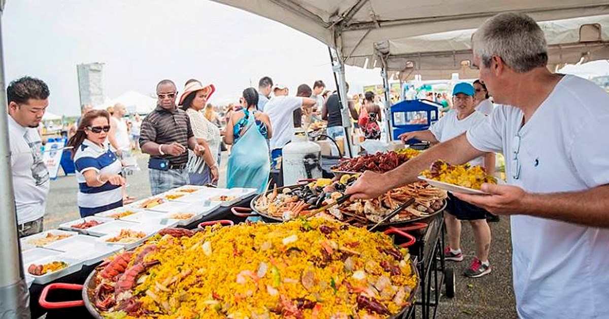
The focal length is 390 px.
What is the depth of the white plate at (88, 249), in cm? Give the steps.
Opposite edges: (45, 247), (122, 248)
True size ≈ 37.2 cm
Size in pixels = √((122 − 45)² + (248 − 247)²) = 77 px
Distance from the camera = focal length × true size ÷ size in pixels = 390 × 37.2 ÷ 77 = 188.4 cm
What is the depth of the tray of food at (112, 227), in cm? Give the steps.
Opposite edges: (87, 234), (136, 223)
True size ≈ 28.8 cm
Size in pixels = √((136 − 87)² + (234 − 223)²) = 50 px
Distance from the camera = focal length × true size ÷ size in pixels = 390 × 28.8 ÷ 50 = 224.6 cm
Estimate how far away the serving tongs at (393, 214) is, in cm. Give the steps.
Opposite edges: (368, 230), (414, 198)
True size ≈ 27.1 cm
Size in pixels = √((414 − 368)² + (230 − 198)²) = 56 px
Distance from the camera = focal length × true size ÷ size in pixels = 390 × 27.1 ÷ 56 = 188.7 cm
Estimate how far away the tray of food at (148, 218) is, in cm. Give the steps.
Opposite edges: (120, 218), (176, 224)
True size ≈ 34.7 cm
Size in pixels = √((176 − 120)² + (224 − 218)²) = 56 px
Distance from the camera = focal length × true size ÷ size in pixels = 390 × 34.7 ÷ 56 = 241.7 cm
